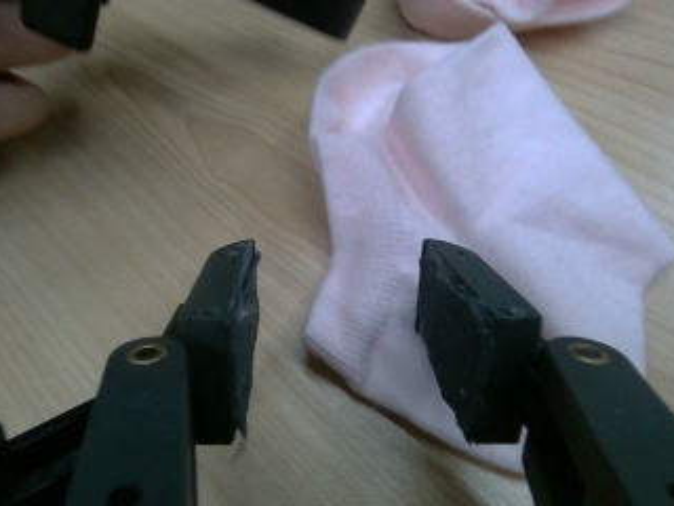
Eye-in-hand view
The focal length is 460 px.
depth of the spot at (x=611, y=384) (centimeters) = 6
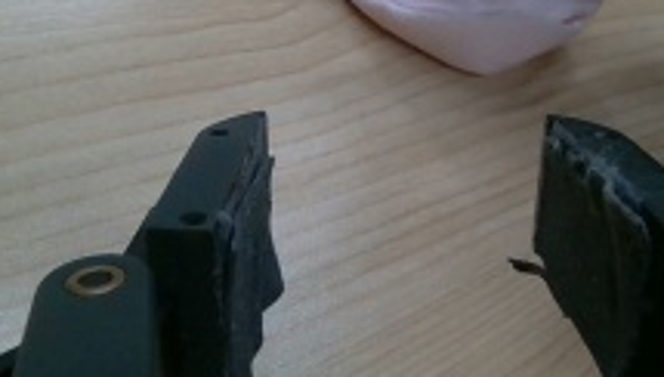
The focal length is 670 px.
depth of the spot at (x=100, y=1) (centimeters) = 16
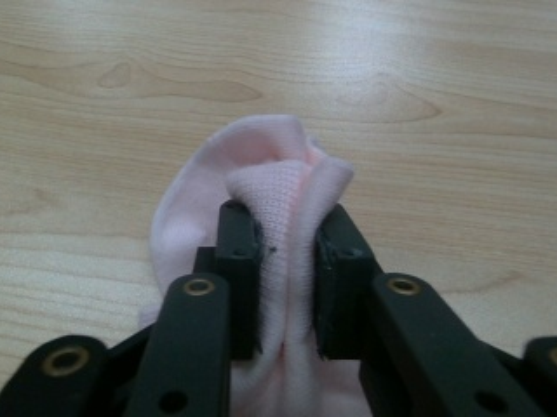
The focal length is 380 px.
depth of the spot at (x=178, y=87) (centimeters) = 15
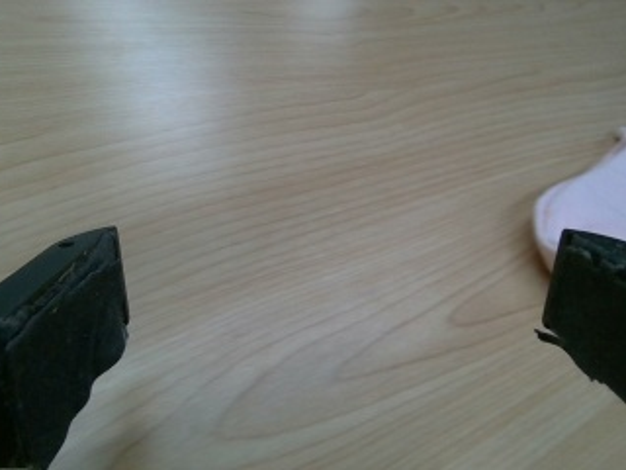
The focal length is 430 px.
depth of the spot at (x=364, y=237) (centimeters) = 17
